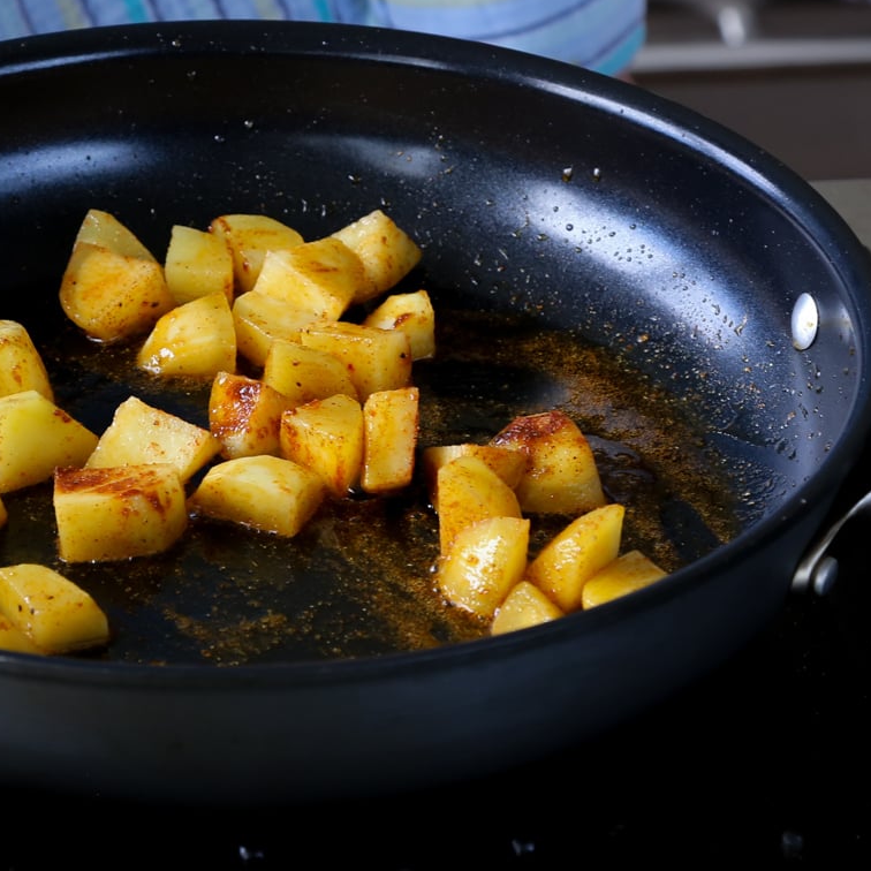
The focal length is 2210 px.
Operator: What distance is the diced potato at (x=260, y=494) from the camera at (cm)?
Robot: 46.5 centimetres.
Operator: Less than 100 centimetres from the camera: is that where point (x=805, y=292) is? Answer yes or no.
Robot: Yes.
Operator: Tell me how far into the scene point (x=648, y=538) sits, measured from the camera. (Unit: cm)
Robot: 46.3 centimetres.
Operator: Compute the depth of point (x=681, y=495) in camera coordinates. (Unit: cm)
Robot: 47.3 centimetres.
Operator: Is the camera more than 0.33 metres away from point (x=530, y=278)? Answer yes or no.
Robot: Yes.
